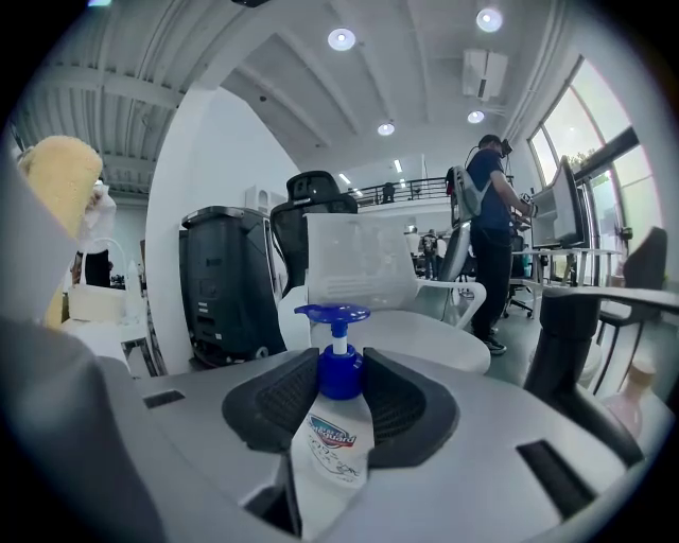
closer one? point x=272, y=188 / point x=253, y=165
point x=253, y=165

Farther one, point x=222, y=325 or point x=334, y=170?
point x=334, y=170

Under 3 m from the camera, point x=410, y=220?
no

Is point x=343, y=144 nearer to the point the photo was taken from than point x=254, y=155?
no

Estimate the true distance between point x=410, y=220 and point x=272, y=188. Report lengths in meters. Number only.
4.82

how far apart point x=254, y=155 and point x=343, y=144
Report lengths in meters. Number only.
4.59

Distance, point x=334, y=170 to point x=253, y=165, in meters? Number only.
4.50

